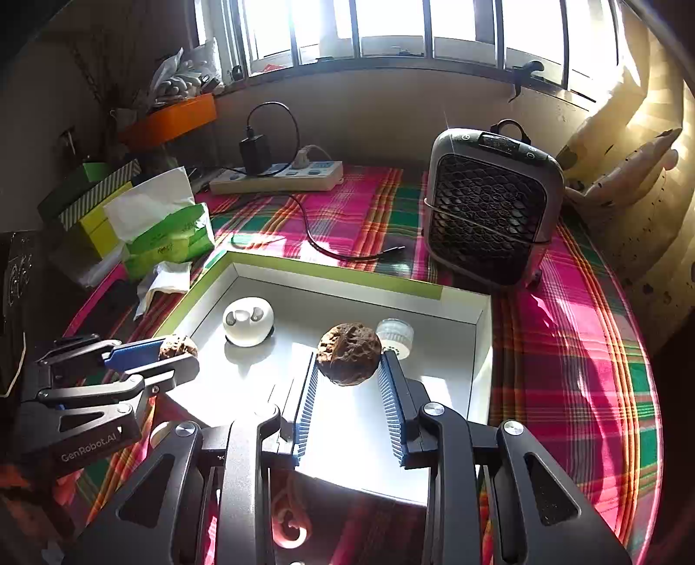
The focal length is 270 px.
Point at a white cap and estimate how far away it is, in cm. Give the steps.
Position in the image: (395, 337)
Edge pixels: (376, 328), (412, 345)
Apparent span = sqrt((412 - 376)^2 + (345 - 328)^2) = 40 px
Actual span: about 2.7 cm
Distance = focal length * actual span / apparent span = 270 * 2.7 / 40 = 18.2 cm
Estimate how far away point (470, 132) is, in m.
0.165
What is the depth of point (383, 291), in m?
0.206
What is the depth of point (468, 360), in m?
0.177
